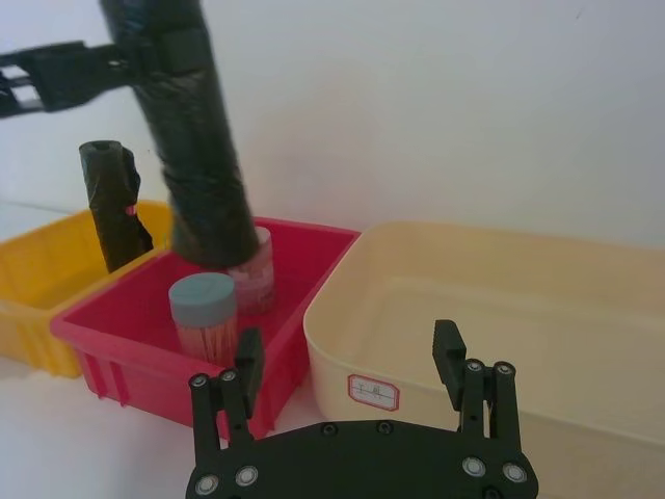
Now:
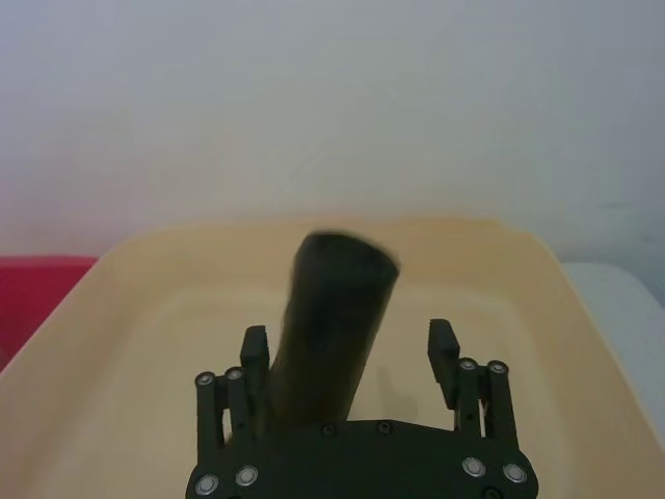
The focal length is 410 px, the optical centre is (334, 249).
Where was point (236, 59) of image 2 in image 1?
[498, 104]
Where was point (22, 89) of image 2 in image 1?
[325, 109]
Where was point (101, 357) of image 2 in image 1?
[351, 307]
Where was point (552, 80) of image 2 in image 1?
out of view
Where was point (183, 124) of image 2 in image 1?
[436, 148]
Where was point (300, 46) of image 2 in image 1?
[555, 100]
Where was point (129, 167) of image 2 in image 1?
[378, 176]
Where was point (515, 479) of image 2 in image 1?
on the gripper
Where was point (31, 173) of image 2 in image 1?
[301, 170]
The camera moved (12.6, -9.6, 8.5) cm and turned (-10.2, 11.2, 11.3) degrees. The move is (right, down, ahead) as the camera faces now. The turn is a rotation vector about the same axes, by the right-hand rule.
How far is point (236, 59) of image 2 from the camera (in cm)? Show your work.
Same point in image 1: (498, 104)
Lens distortion: small
Without the rotation = (498, 104) rotated by (10.2, -11.2, -11.3) degrees = (382, 2)
Shift in x = 382 - 236 = 146 px
Pixels from centre = 382 - 334 = 48 px
Depth = (focal length · move right - pixels from centre · move ahead) / shift = (410 · 12.6 - 48 · 8.5) / 146 = (5166 - 408) / 146 = 4758 / 146 = 32.6 cm
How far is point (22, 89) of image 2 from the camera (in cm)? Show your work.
Same point in image 1: (325, 109)
Lens distortion: small
Without the rotation = (325, 109) rotated by (10.2, -11.2, -11.3) degrees = (201, 29)
Shift in x = 201 - 22 = 179 px
Pixels from centre = 201 - 334 = -133 px
Depth = (focal length · move right - pixels from centre · move ahead) / shift = (410 · 12.6 - (-133) · 8.5) / 179 = (5166 - (-1130.5)) / 179 = 6296.5 / 179 = 35.2 cm
